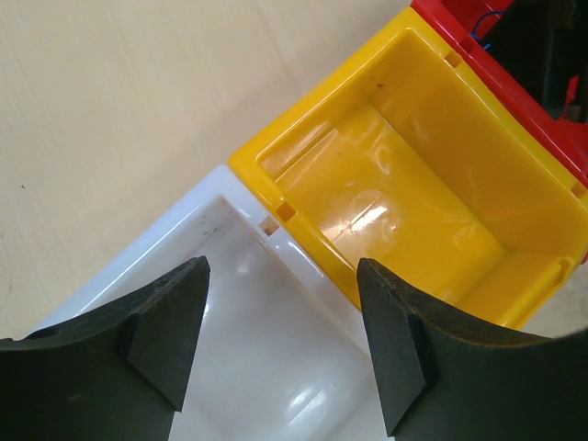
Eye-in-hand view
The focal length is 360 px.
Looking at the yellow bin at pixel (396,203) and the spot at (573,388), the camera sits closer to the spot at (573,388).
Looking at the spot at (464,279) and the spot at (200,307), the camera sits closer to the spot at (200,307).
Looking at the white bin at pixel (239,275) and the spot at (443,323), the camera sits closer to the spot at (443,323).
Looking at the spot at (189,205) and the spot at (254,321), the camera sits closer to the spot at (189,205).
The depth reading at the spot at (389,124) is 23.9 cm.
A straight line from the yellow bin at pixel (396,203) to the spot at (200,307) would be 15.3 cm long.
